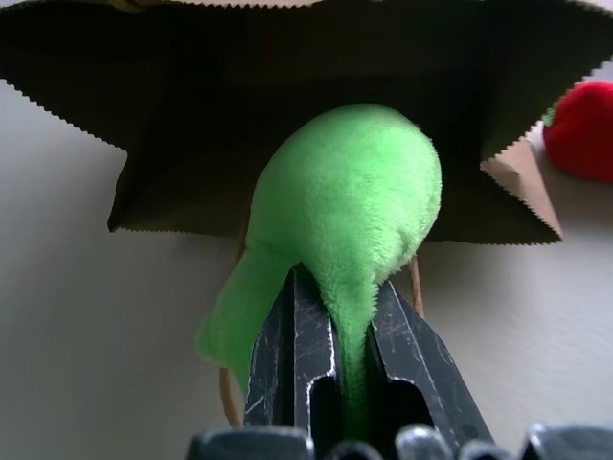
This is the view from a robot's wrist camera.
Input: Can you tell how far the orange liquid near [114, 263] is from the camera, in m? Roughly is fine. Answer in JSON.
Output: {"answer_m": null}
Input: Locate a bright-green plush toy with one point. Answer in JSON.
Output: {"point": [354, 192]}
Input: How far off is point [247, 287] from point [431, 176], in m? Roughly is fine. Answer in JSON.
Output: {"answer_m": 0.06}
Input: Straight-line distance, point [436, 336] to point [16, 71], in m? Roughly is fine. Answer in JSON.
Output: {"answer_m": 0.15}
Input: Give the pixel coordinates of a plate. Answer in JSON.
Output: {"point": null}
